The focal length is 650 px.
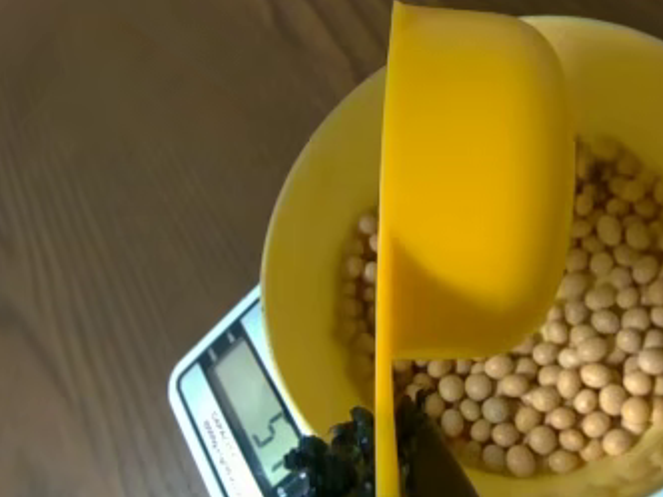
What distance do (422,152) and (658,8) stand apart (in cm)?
19.4

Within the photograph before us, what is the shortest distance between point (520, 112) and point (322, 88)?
0.684 feet

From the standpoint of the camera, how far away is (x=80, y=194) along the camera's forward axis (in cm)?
34.3

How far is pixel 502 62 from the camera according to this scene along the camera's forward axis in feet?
0.325

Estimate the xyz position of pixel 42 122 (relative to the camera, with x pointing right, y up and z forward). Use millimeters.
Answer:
(-165, 73, 381)

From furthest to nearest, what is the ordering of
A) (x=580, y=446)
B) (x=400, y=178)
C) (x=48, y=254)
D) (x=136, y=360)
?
(x=48, y=254), (x=136, y=360), (x=580, y=446), (x=400, y=178)

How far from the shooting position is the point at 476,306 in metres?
0.096

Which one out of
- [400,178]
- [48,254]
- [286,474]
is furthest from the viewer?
[48,254]

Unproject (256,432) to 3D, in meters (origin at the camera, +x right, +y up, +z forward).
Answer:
(-0.026, -0.064, 0.229)

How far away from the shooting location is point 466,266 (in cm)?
9.4

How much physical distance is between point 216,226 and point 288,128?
55mm

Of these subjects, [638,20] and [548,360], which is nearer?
[548,360]

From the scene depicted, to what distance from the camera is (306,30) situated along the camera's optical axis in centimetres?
31.2

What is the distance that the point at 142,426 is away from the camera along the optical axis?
275mm

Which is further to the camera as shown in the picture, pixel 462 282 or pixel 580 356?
pixel 580 356

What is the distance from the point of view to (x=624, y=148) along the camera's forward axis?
17.1 centimetres

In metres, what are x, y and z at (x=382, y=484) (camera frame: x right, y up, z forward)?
(0.006, -0.025, 0.070)

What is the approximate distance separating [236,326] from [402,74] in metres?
0.165

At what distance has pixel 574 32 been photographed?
15.1 cm

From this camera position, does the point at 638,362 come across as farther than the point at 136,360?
No

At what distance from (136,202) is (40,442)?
11.8cm

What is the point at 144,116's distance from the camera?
13.50 inches

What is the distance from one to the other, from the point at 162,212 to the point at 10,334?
101mm
